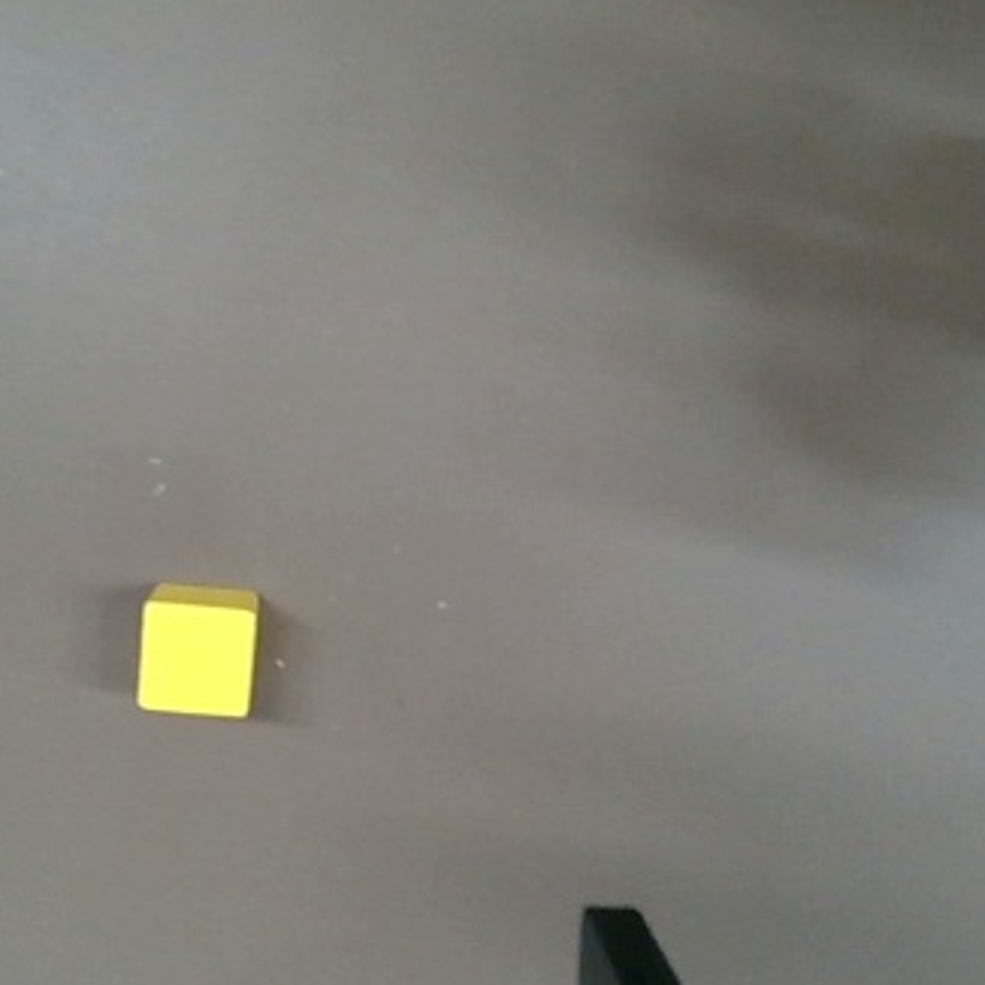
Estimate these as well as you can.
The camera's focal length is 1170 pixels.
Query: Relative to where the hand is now, is the block @ (200,626) left or right?
Result: Left.
Query: How far is it, along the gripper's heading, from the fingertips to the block @ (200,626)?
Result: Around 35.4cm.
